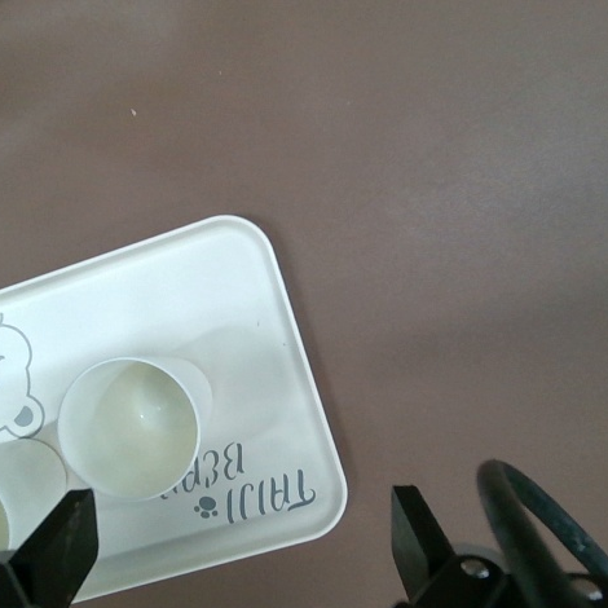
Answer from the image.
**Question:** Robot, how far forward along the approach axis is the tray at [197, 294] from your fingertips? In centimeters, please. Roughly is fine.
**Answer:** 18 cm

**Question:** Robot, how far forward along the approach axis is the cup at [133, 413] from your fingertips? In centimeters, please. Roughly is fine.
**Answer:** 18 cm

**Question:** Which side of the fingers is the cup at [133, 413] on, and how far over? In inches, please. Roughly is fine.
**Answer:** left 3 in

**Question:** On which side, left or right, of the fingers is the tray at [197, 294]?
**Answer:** left

